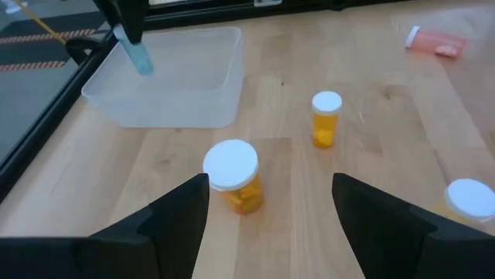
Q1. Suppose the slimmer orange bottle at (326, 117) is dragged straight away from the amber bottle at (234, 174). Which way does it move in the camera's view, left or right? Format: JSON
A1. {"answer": "right"}

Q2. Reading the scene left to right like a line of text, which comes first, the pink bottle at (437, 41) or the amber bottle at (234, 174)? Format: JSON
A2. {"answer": "the amber bottle"}

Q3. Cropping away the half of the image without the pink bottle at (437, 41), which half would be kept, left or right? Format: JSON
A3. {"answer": "right"}

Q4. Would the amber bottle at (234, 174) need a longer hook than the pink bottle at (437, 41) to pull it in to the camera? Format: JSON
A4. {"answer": "no"}

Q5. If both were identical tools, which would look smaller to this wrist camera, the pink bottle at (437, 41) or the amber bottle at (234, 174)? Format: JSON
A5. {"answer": "the pink bottle"}

